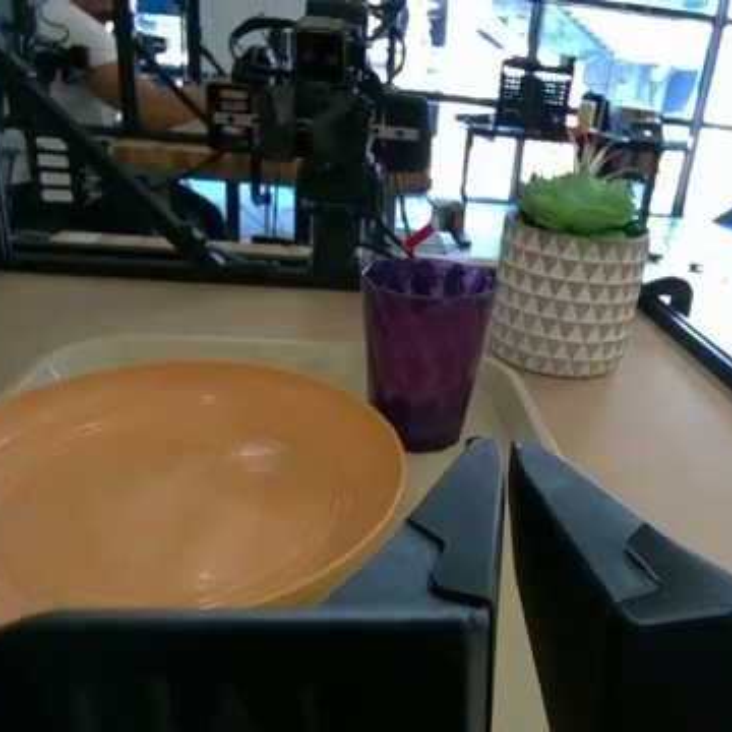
> Can I get the width of the purple cup at [421, 336]?
approx. 0.074 metres
> longest dimension the purple cup at [421, 336]
approx. 0.133 metres
> Depth of the plate at [186, 484] from the viewer?
approx. 0.400 metres
